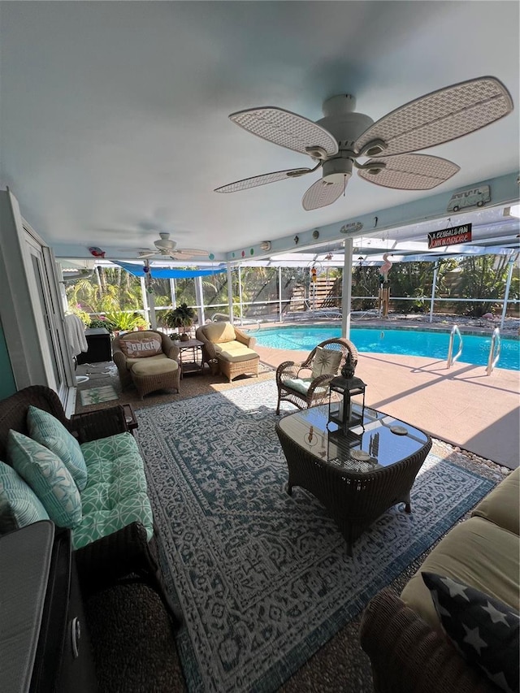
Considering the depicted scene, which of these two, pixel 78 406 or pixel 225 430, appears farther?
pixel 78 406

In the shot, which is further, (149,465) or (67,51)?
(149,465)

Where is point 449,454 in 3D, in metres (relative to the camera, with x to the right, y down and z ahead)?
(1.69, 0.96, 2.46)

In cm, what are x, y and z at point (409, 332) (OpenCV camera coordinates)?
(485, -45, 901)

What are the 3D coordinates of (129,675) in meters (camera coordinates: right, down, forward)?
(-0.52, 1.31, 1.10)

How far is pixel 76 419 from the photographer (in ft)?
6.81

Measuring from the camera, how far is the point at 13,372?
1.93 meters

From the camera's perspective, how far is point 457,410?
320 centimetres

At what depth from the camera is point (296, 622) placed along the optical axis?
1278mm

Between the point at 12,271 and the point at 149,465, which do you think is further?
the point at 149,465

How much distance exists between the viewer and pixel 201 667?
3.73ft

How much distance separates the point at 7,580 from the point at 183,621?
2.95 ft

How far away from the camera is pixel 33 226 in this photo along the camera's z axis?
3.92 m

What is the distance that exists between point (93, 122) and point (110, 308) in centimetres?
744

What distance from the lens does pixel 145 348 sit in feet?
14.7

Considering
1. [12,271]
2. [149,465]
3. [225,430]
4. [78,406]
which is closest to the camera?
[12,271]

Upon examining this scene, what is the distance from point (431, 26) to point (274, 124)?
0.66 meters

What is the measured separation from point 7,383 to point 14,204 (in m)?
1.25

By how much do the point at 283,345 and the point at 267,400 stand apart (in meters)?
4.35

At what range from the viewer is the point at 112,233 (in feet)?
15.3

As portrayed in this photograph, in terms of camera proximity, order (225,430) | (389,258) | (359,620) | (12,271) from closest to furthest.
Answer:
(359,620) < (12,271) < (225,430) < (389,258)

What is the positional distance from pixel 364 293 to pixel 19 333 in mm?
12615

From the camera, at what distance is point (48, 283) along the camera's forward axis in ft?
12.8
